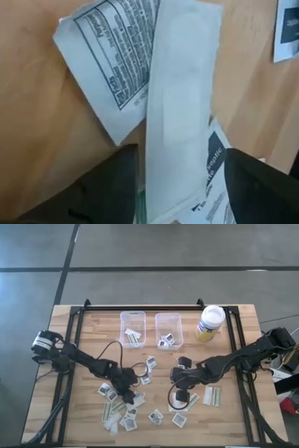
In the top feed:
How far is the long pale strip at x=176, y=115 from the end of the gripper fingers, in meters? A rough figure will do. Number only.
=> 0.02
